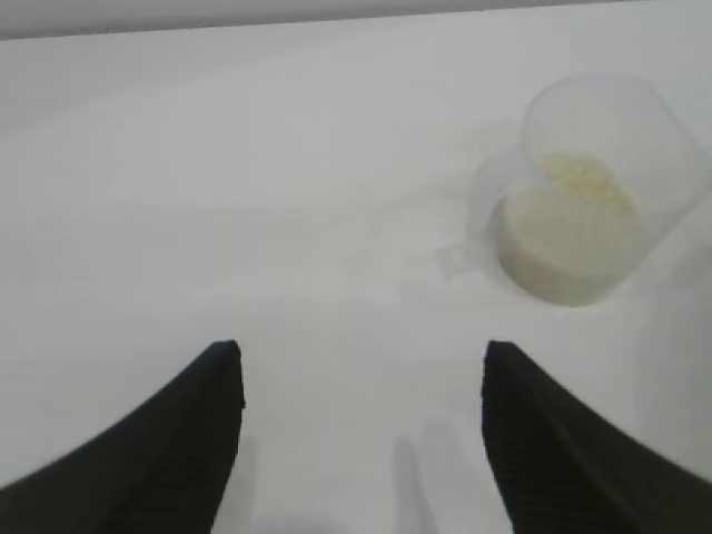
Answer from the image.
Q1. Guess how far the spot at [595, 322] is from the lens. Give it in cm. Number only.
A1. 25.9

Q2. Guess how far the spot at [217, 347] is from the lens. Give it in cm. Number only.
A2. 11.5

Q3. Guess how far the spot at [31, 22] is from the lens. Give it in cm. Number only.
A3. 38.1

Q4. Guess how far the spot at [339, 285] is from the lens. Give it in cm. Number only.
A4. 27.3

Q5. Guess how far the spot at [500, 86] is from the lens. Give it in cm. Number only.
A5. 34.2

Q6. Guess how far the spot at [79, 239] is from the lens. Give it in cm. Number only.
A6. 29.2

